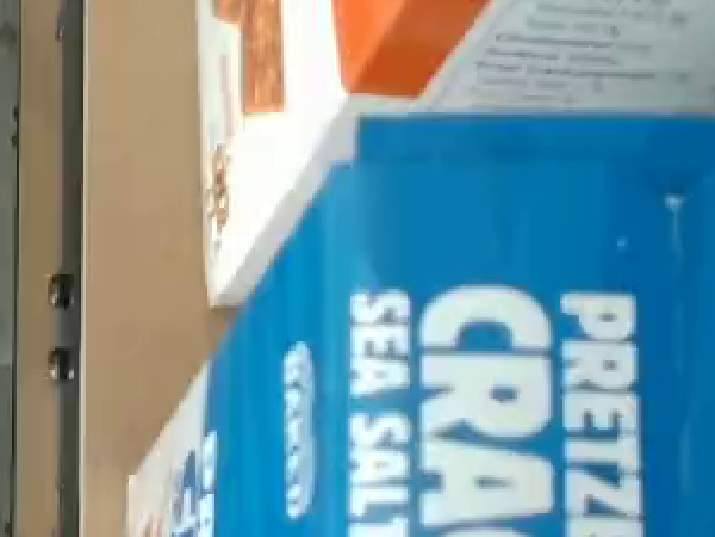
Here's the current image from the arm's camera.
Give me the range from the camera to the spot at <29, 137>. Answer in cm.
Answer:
around 102.5 cm
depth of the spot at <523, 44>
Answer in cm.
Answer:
around 20.0 cm
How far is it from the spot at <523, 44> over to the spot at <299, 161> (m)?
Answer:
around 0.056 m
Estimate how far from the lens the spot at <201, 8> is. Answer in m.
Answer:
around 0.344 m
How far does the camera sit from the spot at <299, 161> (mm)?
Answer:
around 245 mm
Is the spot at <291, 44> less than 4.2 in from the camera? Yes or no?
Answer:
no
